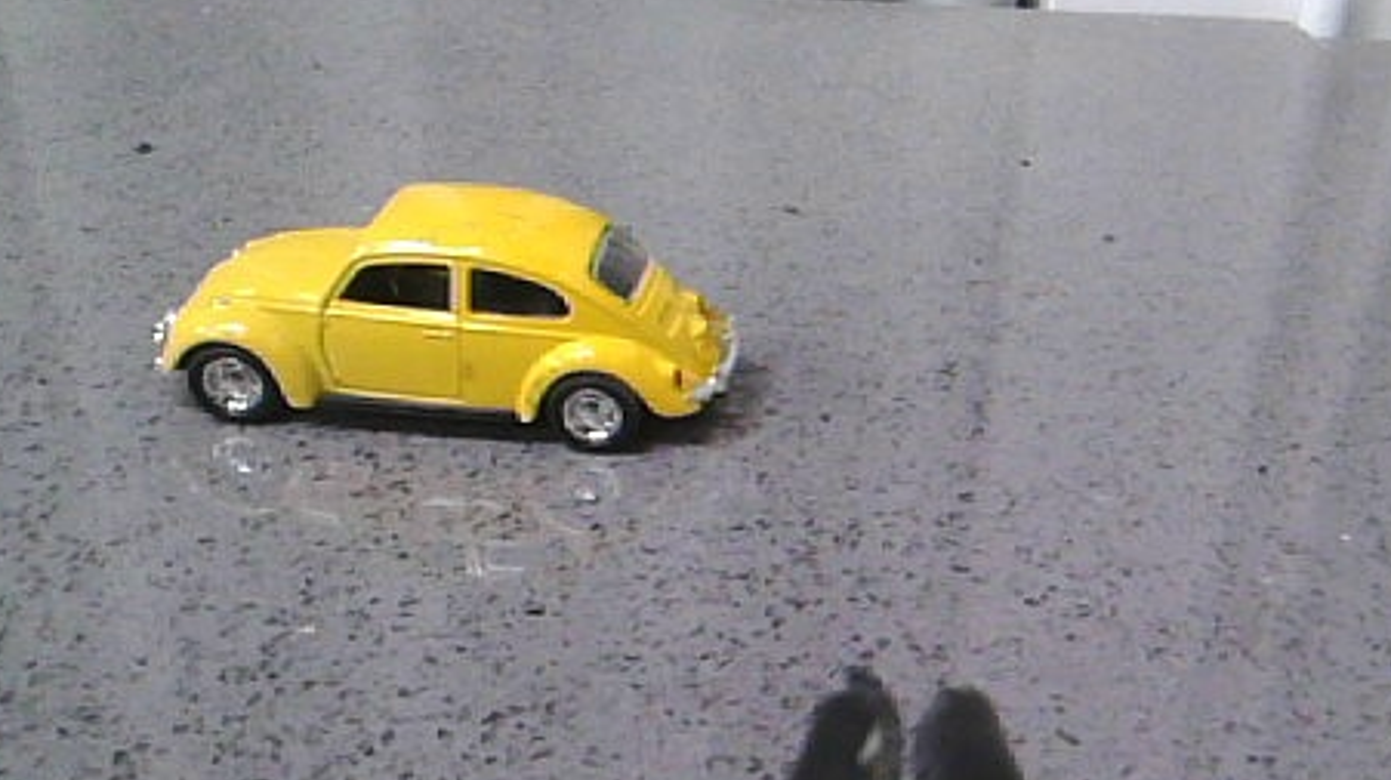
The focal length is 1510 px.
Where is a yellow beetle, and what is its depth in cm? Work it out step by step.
Pixel: (516, 303)
Opposite edges: (196, 290), (731, 332)
Size in the image = √((731 - 196)² + (332 - 290)²) = 537 px
Real size ≈ 10.5 cm
Distance from the camera = focal length · real size / size in the image = 1510 · 10.5 / 537 = 29.5 cm
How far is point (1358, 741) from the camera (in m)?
0.239
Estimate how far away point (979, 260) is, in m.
0.400
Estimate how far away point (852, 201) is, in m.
0.432
